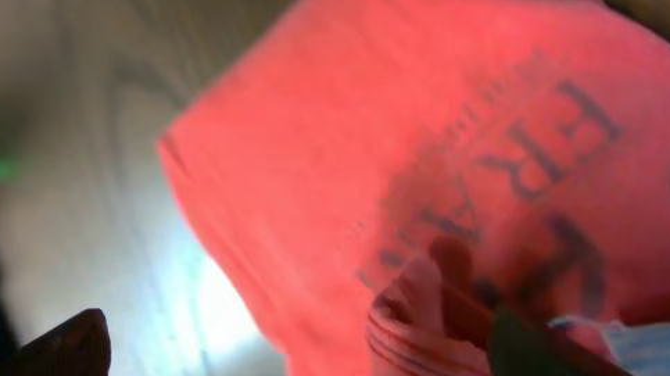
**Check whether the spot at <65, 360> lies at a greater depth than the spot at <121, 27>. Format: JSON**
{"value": false}

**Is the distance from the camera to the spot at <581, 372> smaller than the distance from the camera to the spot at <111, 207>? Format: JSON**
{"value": true}

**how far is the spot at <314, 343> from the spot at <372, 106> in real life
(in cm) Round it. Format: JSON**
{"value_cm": 11}

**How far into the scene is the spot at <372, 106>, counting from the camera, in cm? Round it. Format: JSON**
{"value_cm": 20}

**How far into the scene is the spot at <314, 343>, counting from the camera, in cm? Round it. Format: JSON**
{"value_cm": 21}

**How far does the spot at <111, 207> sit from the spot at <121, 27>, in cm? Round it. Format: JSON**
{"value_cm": 11}

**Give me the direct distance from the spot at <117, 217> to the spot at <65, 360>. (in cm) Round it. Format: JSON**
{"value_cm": 20}

